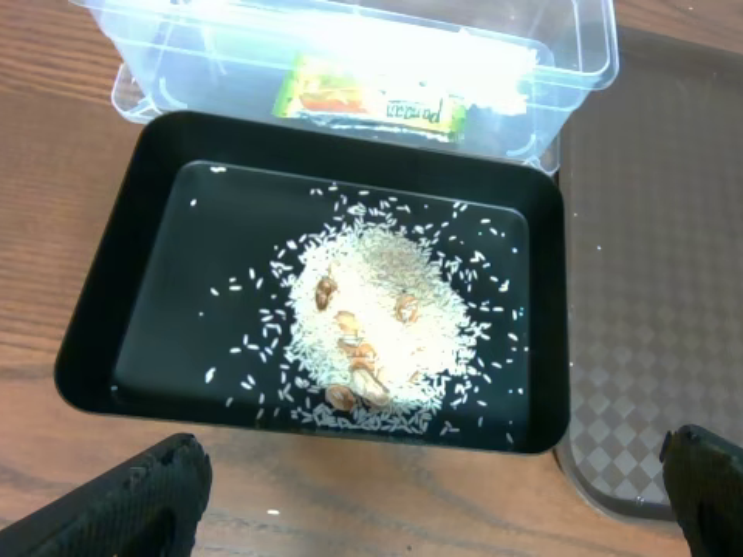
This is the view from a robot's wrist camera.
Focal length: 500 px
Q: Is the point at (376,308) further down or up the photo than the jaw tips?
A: In the photo, the point at (376,308) appears further up.
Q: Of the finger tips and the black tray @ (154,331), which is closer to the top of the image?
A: The black tray @ (154,331) is closer to the top edge than the finger tips.
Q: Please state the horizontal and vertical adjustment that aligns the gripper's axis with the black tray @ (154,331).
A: Move 164 millimeters to the left and 87 millimeters down.
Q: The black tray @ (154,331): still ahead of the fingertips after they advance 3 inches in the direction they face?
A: Yep.
